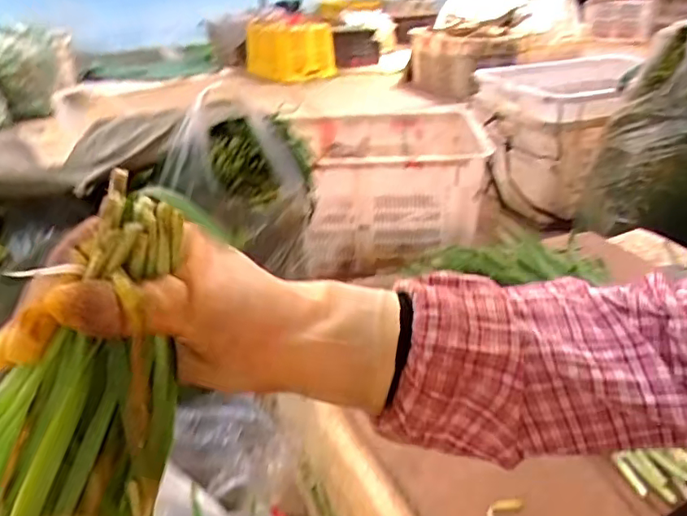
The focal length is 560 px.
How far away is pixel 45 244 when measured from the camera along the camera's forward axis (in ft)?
2.486

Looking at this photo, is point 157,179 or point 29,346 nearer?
point 29,346

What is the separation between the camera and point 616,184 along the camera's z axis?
1.430m

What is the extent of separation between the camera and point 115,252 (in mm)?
246

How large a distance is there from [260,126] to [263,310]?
2.137ft

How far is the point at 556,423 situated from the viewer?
30.7 centimetres

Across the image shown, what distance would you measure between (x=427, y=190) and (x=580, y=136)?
524mm

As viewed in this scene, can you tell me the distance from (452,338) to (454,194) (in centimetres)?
115.2

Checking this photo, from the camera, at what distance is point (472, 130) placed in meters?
1.703

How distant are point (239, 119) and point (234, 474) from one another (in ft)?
1.763

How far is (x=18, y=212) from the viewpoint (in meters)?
0.786

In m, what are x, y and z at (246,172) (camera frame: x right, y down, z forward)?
(-0.148, -0.130, 0.864)

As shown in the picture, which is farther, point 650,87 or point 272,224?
point 650,87

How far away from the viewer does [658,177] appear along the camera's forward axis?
130.1 cm

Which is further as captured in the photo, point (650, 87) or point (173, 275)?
point (650, 87)

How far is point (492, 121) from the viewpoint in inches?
67.04

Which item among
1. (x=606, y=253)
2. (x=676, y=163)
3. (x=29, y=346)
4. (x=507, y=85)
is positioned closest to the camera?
(x=29, y=346)

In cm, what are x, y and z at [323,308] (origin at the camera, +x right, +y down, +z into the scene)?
(-1.0, 2.6, 28.7)

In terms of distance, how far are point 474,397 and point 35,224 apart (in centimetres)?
70.5

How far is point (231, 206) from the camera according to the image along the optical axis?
85.1 centimetres

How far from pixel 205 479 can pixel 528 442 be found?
654 millimetres

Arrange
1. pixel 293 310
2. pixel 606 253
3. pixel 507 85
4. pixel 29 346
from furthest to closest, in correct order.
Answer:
pixel 507 85, pixel 606 253, pixel 293 310, pixel 29 346

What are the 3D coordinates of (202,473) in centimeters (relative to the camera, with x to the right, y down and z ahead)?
(-20.9, 31.9, 83.9)
